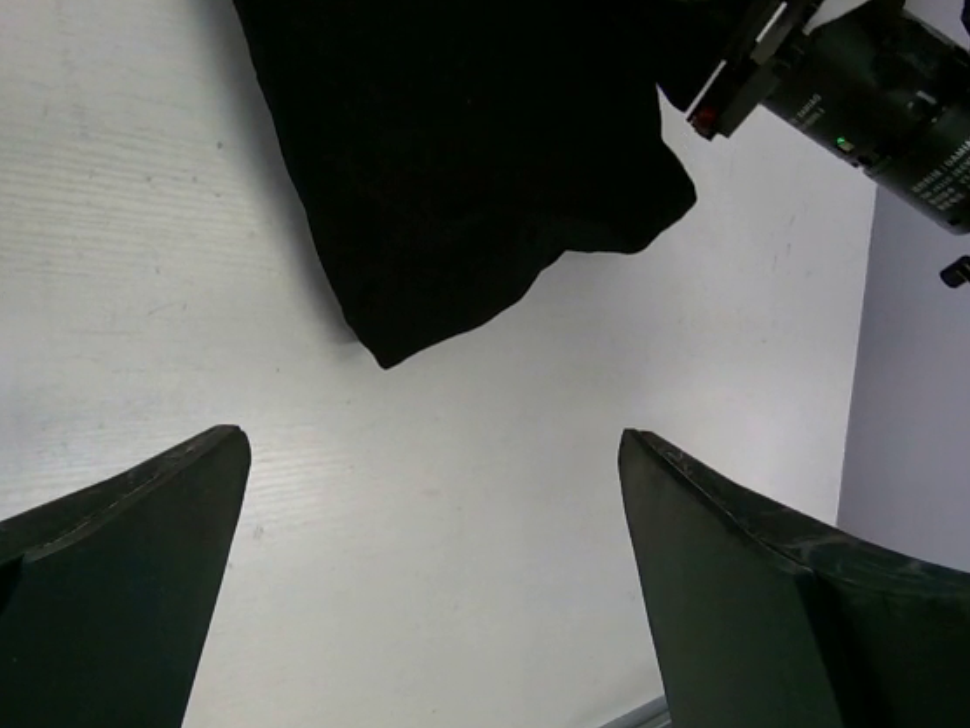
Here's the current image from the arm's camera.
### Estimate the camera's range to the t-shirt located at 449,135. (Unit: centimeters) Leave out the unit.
34.6

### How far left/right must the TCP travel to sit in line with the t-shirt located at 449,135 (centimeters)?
right: 0.1

